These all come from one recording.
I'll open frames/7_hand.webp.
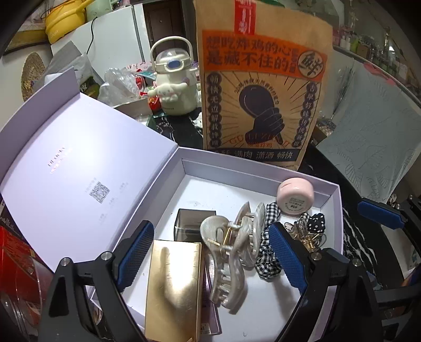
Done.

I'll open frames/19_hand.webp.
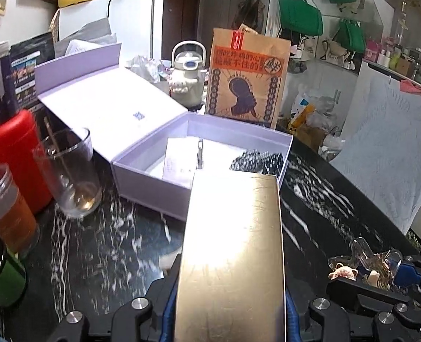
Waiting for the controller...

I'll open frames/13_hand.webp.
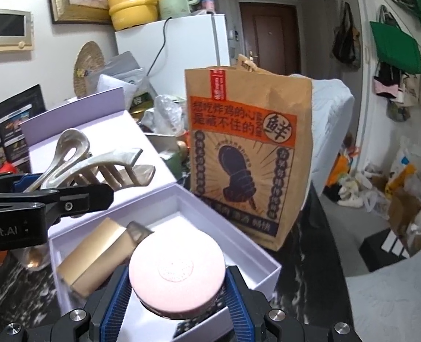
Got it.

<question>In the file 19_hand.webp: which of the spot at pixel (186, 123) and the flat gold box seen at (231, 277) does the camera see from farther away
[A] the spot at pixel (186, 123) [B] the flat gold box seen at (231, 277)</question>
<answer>[A] the spot at pixel (186, 123)</answer>
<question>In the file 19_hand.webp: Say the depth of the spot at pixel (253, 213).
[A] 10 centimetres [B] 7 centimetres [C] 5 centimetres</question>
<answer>[A] 10 centimetres</answer>
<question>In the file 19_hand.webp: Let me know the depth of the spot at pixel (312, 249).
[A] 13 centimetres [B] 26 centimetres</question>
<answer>[B] 26 centimetres</answer>
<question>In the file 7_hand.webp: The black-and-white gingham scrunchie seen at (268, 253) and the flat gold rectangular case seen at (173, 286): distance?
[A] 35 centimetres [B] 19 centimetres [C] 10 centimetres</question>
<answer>[C] 10 centimetres</answer>
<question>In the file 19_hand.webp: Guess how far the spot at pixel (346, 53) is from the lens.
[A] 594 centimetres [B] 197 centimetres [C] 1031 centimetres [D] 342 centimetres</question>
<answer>[B] 197 centimetres</answer>
